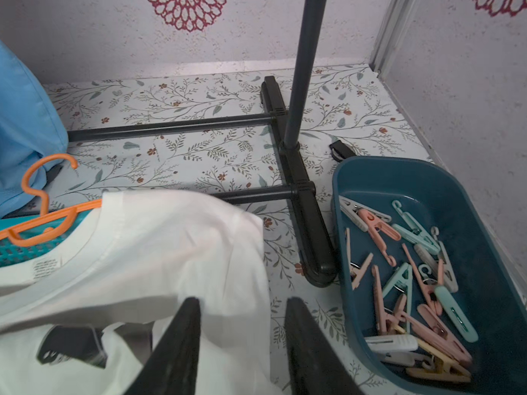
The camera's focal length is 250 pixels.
Q1. Which border of the image, right or left, is nearer to the dark teal tub @ x=376, y=181?
A1. right

Q2. A puck slides from the dark teal tub @ x=376, y=181 horizontally toward the right border of the image. Will it go over the image's central vertical line?
A2. no

